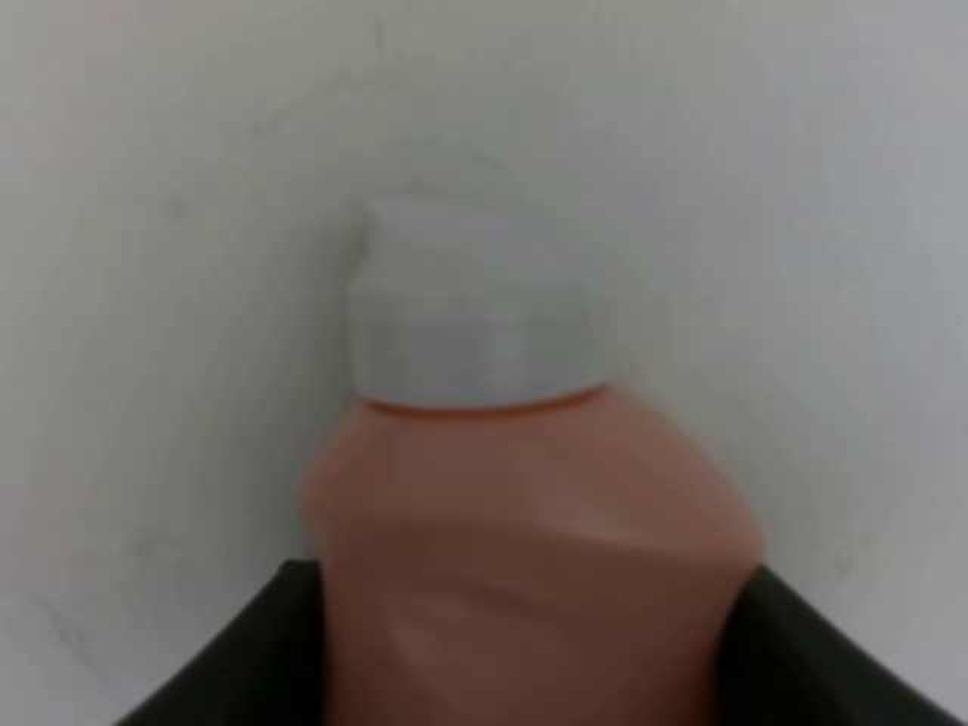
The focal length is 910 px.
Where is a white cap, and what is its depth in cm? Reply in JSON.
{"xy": [469, 318], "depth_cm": 11.4}
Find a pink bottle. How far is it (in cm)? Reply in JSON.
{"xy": [524, 561], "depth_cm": 10.0}
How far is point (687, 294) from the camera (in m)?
0.12
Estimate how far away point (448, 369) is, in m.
0.11
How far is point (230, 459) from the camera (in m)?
0.12
